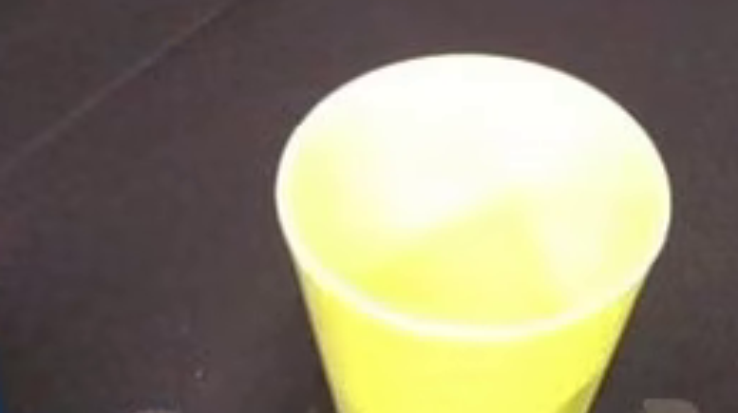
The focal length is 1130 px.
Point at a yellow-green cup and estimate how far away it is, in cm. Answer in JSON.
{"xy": [471, 200], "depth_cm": 22.2}
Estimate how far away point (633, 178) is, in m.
0.188
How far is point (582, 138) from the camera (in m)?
0.201
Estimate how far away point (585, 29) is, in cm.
34.3
